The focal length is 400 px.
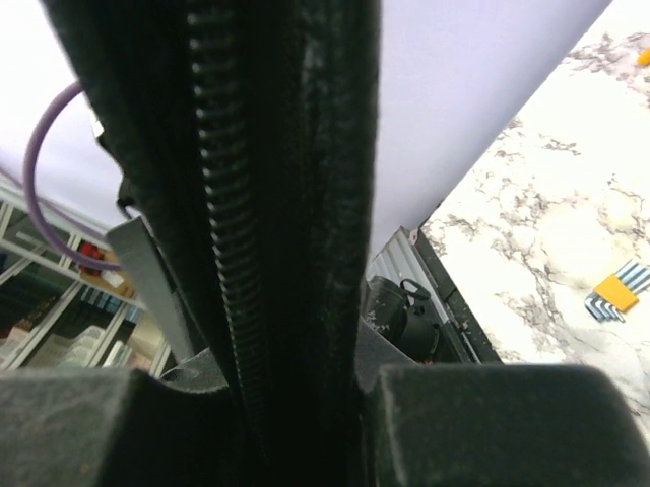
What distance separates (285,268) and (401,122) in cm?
66.6

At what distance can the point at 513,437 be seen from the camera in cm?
3.0

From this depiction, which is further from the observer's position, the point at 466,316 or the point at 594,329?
the point at 466,316

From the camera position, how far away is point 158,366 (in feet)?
7.588

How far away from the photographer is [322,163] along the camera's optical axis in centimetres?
5.2

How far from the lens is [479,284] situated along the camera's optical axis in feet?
1.704

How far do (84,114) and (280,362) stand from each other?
722 mm

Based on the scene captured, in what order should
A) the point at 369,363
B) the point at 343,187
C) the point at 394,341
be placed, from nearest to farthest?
1. the point at 343,187
2. the point at 369,363
3. the point at 394,341

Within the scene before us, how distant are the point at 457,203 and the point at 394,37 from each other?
28.1 centimetres

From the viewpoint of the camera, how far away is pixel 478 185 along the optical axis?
2.060 ft

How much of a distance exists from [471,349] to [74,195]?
27.23 inches

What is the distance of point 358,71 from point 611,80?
0.595m

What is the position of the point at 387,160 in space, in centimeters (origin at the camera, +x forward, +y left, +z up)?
(71.2, -10.7, 15.1)

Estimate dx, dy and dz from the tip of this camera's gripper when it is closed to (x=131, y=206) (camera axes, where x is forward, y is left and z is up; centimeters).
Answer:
(15.0, 14.2, 4.9)

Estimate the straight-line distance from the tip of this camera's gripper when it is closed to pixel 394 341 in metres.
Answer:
0.370

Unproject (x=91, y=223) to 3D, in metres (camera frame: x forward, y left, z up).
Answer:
(0.721, 0.430, 0.040)

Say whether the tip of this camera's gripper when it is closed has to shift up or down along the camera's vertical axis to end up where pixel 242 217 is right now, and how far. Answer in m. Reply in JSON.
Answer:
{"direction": "up", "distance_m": 0.024}

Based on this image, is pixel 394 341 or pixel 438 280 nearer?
pixel 394 341

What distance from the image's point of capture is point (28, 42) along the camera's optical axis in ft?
1.921

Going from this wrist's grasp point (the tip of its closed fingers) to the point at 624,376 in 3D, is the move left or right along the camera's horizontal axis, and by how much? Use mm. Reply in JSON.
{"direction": "right", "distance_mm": 248}

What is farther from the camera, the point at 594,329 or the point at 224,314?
the point at 594,329

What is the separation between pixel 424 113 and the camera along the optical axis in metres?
0.674

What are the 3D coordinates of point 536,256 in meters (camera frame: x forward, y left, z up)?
(0.461, -0.243, -0.012)

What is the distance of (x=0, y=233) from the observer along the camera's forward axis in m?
2.099

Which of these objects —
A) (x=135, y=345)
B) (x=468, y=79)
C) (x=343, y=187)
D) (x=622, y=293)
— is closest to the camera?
(x=343, y=187)

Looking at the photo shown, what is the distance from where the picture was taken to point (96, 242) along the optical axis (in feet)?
2.312

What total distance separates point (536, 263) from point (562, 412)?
47.7 centimetres
